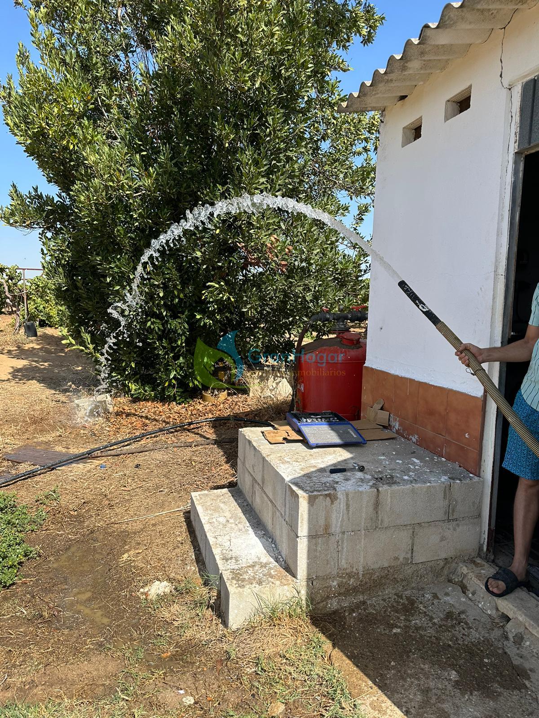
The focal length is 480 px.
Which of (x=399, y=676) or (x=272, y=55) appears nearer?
(x=399, y=676)

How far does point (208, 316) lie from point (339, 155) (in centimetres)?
351

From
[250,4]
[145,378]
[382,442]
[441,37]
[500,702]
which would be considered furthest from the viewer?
[145,378]

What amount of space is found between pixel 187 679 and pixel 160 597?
68cm

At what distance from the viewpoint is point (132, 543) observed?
136 inches

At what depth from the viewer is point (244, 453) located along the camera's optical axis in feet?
11.8

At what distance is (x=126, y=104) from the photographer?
6.74 m

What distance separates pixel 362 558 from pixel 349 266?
494 cm

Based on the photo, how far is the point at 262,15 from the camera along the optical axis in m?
5.59

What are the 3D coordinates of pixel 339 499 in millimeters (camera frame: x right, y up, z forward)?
(370, -739, 2500)

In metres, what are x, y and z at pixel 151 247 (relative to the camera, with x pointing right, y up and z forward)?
(-1.60, 1.52, 6.43)

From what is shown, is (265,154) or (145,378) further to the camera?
(145,378)

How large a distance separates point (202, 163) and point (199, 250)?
4.03 feet

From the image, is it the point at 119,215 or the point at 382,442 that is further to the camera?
the point at 119,215

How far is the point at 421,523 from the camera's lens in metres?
2.68

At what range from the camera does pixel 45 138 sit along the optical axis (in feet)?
20.9

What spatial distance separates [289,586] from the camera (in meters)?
2.50

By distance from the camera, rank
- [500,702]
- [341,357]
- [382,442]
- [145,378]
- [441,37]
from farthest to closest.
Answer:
[145,378], [341,357], [382,442], [441,37], [500,702]

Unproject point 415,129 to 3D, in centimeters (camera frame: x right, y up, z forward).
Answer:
(114, 179, 371)

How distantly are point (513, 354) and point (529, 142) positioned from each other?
1.11m

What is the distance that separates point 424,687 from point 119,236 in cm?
576

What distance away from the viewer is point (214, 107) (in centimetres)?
593

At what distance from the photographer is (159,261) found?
21.0 feet
